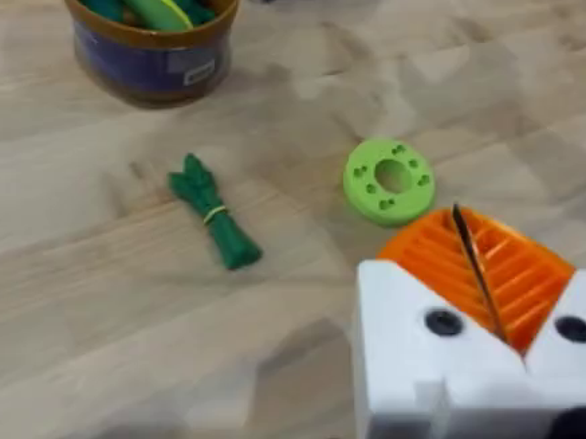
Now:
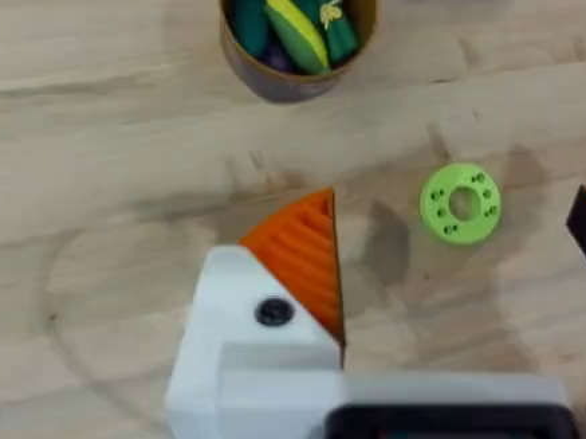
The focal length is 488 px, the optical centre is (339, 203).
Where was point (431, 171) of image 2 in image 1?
[346, 154]
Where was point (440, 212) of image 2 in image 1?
[369, 189]
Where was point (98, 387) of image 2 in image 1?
out of view
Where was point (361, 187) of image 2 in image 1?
[272, 182]
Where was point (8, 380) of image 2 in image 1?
out of view
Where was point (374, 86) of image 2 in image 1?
[262, 84]
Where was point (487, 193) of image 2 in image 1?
[413, 163]
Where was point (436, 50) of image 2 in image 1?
[318, 48]
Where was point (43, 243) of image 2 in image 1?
out of view
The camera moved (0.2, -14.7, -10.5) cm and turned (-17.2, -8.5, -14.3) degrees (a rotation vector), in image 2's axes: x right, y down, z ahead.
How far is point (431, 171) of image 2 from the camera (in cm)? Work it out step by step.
In image 1: (346, 154)
Lens distortion: small
Without the rotation = (346, 154) rotated by (17.2, 8.5, 14.3) degrees = (455, 9)
Parallax in y = 9 - 171 = -162 px
Pixels from centre = 9 - 203 = -194 px
Depth = (focal length * move down - pixels from centre * move ahead) / parallax = (488 * (-14.7) - (-194) * (-10.5)) / (-162) = (-7173.6 - 2037) / (-162) = -9210.6 / (-162) = 56.9 cm
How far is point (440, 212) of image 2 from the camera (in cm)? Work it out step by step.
In image 1: (369, 189)
Lens distortion: small
Without the rotation = (369, 189) rotated by (17.2, 8.5, 14.3) degrees = (468, 54)
Parallax in y = 54 - 212 = -158 px
Pixels from centre = 54 - 203 = -149 px
Depth = (focal length * move down - pixels from centre * move ahead) / parallax = (488 * (-14.7) - (-149) * (-10.5)) / (-158) = (-7173.6 - 1564.5) / (-158) = -8738.1 / (-158) = 55.3 cm
